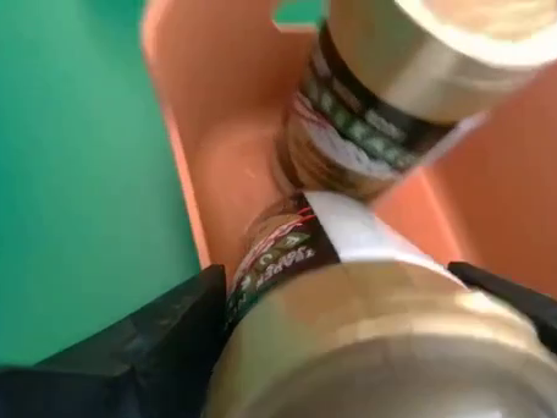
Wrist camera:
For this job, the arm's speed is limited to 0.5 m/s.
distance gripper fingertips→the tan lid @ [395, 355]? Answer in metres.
about 0.054 m
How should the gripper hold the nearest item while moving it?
Firmly but gently, without squeezing too hard.
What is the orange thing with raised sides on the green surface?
It looks like an open orange bin or tray.
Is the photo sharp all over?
No, much of it is blurry, especially the nearest part at the bottom.
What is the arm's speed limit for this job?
0.5 m/s
